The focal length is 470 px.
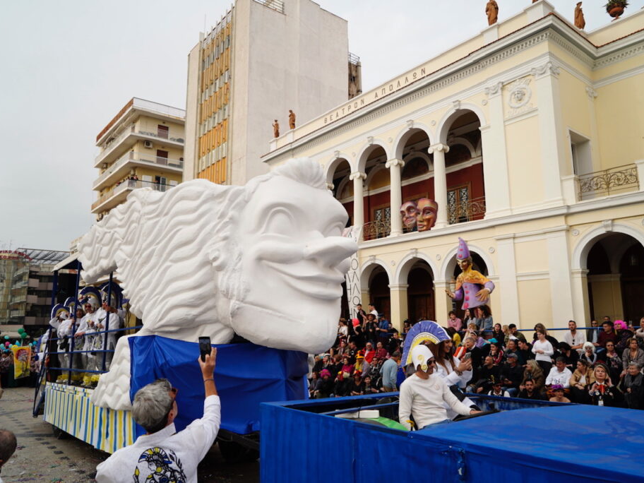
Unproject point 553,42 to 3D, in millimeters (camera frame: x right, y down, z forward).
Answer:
(6801, -5826, 13713)

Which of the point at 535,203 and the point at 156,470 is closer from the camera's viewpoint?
the point at 156,470

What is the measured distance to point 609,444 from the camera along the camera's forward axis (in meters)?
2.50

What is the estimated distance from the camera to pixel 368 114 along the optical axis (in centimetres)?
1890

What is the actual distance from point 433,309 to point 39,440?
48.5ft

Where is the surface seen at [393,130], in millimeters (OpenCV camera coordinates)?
(2747, -4256, 18060)

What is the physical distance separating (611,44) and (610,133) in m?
2.75

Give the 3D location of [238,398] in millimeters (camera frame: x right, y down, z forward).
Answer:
(-885, 1665, 5044)

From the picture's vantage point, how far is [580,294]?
12.4 metres

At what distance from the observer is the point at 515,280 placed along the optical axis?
1367 centimetres

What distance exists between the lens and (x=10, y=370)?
737 inches

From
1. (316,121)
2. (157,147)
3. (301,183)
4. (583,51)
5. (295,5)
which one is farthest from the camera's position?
(157,147)

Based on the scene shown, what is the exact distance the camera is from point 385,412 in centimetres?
473

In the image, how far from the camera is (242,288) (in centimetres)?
491

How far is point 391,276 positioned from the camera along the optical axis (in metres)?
17.5

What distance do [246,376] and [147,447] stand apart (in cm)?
277

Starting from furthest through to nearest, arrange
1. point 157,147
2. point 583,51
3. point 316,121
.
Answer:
point 157,147, point 316,121, point 583,51

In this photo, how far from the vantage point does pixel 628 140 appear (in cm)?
1456

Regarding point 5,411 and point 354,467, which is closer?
point 354,467

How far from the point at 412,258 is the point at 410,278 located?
12.5ft

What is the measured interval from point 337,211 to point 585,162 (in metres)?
12.7

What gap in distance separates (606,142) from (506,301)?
20.9ft

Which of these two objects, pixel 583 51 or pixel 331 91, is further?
pixel 331 91
